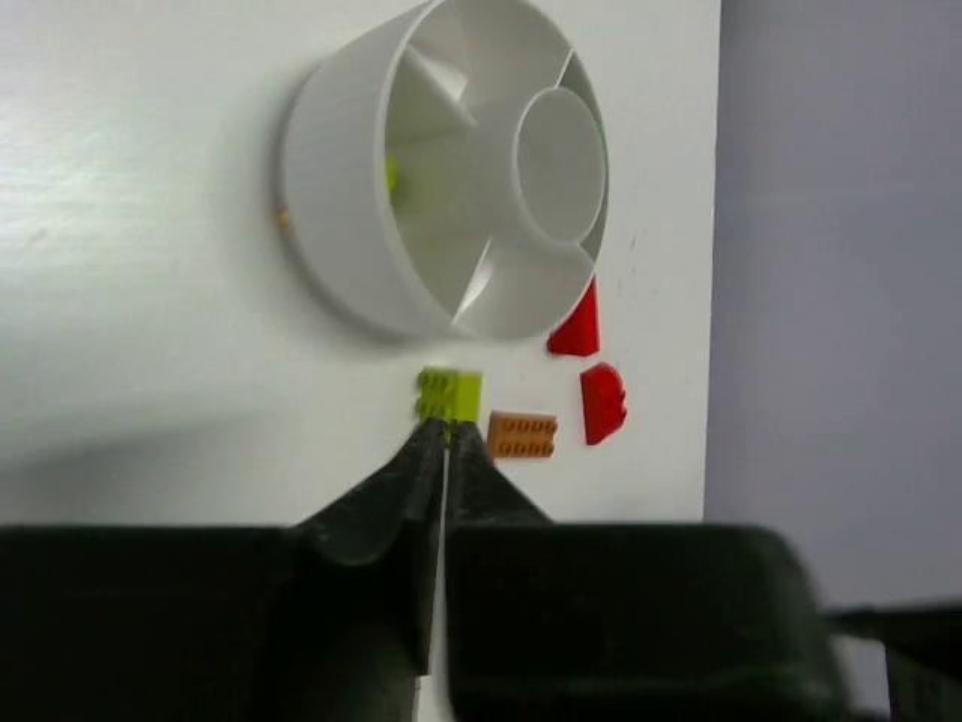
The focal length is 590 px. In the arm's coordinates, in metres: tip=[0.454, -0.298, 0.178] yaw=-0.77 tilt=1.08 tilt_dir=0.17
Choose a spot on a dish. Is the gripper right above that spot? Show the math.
Dish: pixel (338, 196)
Where the gripper would land: (189, 381)
Error right in the image ≈ 0.029 m
Error up in the image ≈ 0.075 m
Image right, in the arm's axes = (cos(yaw), sin(yaw)) = (cos(-0.77), sin(-0.77)) = (0.718, -0.696)
Image up, in the arm's axes = (-sin(yaw), cos(yaw)) = (0.696, 0.718)
Move = error right · image right + error up · image up = 0.029 · (0.718, -0.696) + 0.075 · (0.696, 0.718) = (0.073, 0.034) m
New position = tip + move = (0.454, -0.298) + (0.073, 0.034) = (0.527, -0.264) m
Distance to move = √(0.073² + 0.034²) = 0.081 m
Lined up (within 0.02 m)? 0.081 ≥ 0.02, so no
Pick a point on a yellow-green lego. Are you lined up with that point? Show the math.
Yellow-green lego: pixel (450, 394)
Where the gripper would land: (189, 381)
Error right in the image ≈ 0.133 m
Error up in the image ≈ -0.017 m
Image right, in the arm's axes = (cos(yaw), sin(yaw)) = (cos(-0.77), sin(-0.77)) = (0.718, -0.696)
Image up, in the arm's axes = (-sin(yaw), cos(yaw)) = (0.696, 0.718)
Move = error right · image right + error up · image up = 0.133 · (0.718, -0.696) + (-0.017) · (0.696, 0.718) = (0.084, -0.105) m
New position = tip + move = (0.454, -0.298) + (0.084, -0.105) = (0.538, -0.403) m
Distance to move = √(0.084² + (-0.105)²) = 0.134 m
Lined up (within 0.02 m)? 0.134 ≥ 0.02, so no
